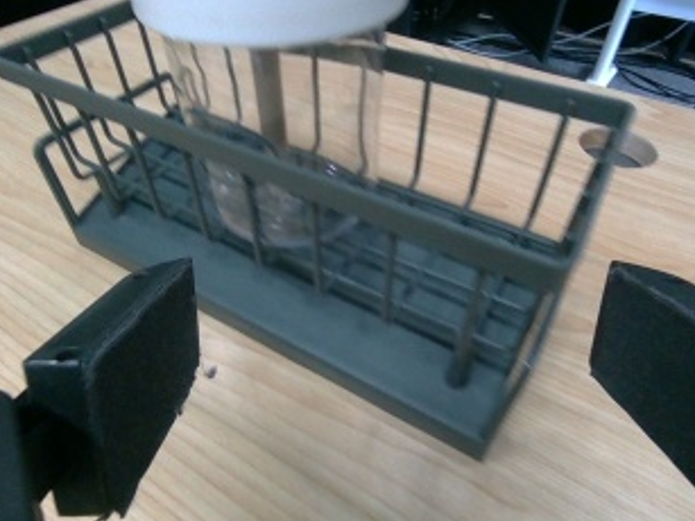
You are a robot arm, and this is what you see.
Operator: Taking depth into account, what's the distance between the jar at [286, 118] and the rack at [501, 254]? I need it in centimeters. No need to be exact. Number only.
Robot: 8
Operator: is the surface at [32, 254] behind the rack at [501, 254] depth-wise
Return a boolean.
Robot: true
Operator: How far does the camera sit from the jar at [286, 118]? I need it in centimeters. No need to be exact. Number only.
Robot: 15
